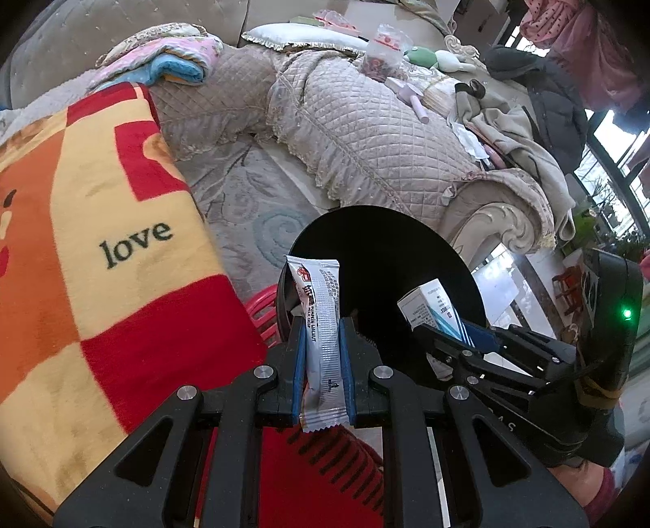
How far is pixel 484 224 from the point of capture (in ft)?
1.577

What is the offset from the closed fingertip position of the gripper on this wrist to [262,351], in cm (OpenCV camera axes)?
(-3.4, 1.5, 0.5)

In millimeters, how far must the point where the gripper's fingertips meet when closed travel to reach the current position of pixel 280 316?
41

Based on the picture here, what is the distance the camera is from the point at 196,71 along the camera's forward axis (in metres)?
0.555

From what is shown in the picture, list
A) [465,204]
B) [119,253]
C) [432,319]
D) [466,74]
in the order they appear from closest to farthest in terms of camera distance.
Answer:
[119,253], [432,319], [465,204], [466,74]

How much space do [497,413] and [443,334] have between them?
7.4 centimetres

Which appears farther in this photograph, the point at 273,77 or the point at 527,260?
the point at 527,260

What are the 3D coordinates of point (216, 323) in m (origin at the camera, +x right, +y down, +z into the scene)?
(-0.060, 0.033, 0.132)

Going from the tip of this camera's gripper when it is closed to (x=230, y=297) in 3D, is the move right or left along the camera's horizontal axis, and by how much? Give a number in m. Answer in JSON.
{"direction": "left", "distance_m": 0.056}

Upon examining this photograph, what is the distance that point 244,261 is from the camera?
2.317ft

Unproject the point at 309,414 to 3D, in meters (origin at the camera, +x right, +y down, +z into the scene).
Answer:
(-0.005, 0.067, 0.099)

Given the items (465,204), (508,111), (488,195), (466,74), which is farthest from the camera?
(466,74)

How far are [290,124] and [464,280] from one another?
2.925ft

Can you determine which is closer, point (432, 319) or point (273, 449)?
point (273, 449)

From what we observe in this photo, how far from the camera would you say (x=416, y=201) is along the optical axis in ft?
1.903

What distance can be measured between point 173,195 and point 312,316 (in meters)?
0.148

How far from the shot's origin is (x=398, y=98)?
686 millimetres

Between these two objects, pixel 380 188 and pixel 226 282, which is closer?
pixel 226 282

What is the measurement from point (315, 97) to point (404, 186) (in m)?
0.478

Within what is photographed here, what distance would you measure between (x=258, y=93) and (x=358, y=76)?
406 millimetres

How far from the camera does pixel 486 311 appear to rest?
2.079 feet

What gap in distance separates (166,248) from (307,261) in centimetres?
9.7

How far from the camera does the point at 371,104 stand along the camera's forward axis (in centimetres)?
62.8

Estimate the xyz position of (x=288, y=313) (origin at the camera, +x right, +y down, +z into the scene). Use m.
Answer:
(-0.022, 0.032, 0.162)

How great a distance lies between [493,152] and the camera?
621 millimetres

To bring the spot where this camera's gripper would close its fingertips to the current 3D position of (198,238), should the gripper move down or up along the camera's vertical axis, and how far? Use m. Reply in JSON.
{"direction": "up", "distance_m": 0.054}

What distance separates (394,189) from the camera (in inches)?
24.24
